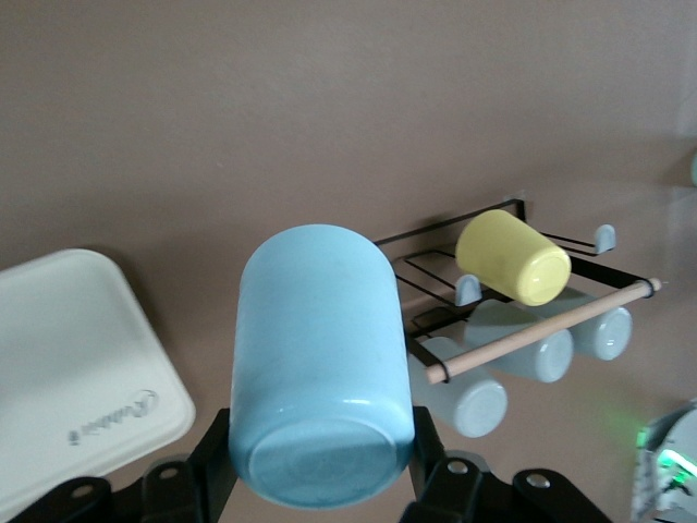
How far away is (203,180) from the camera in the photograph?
0.40 metres

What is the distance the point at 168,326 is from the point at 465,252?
0.30 m

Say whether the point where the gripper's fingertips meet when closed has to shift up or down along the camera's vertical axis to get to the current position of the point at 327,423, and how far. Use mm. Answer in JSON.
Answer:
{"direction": "up", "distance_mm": 19}

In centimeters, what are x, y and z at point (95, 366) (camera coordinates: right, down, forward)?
(-24.5, 9.6, 40.0)

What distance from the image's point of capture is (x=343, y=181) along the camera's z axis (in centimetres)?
44.4

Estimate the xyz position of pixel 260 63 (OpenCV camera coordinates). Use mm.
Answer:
(-84, -187, 387)

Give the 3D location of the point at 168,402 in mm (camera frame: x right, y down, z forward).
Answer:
(-190, 141, 435)

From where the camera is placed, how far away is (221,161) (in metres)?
0.40

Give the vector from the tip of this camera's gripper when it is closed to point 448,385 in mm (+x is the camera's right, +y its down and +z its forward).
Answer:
(96, 43, 210)

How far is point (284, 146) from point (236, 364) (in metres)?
0.31

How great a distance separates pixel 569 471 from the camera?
2.370ft

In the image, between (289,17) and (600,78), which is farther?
(600,78)

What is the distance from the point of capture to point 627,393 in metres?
0.73

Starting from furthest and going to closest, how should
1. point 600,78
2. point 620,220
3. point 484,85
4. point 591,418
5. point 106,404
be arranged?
point 591,418
point 620,220
point 600,78
point 484,85
point 106,404

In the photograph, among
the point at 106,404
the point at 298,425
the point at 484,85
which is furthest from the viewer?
the point at 484,85

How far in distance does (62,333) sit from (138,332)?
6.3cm

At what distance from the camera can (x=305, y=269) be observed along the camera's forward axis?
0.505 feet

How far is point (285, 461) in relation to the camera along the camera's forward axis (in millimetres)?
122

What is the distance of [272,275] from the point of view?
158mm

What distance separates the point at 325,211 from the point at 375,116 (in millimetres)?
112

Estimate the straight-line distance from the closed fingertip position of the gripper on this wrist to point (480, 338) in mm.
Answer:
286

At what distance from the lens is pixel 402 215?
479mm

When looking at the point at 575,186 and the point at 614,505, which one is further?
the point at 614,505

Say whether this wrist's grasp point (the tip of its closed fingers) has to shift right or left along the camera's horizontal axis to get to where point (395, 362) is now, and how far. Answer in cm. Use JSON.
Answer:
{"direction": "right", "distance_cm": 2.5}

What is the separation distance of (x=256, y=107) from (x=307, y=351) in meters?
0.33

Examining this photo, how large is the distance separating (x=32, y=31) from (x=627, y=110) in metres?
0.66

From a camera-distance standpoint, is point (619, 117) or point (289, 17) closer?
point (289, 17)
